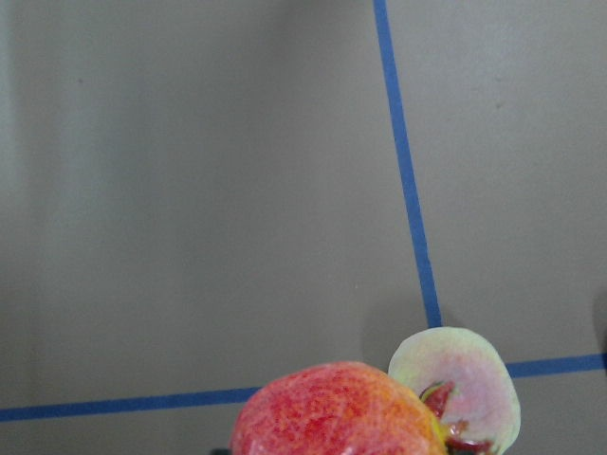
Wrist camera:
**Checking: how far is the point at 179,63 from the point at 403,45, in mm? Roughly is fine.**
195 mm

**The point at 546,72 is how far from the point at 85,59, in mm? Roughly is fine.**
Estimated: 399 mm.

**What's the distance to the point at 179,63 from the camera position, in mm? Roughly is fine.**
That's 390 mm.

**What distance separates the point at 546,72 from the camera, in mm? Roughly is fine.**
The depth is 328 mm.

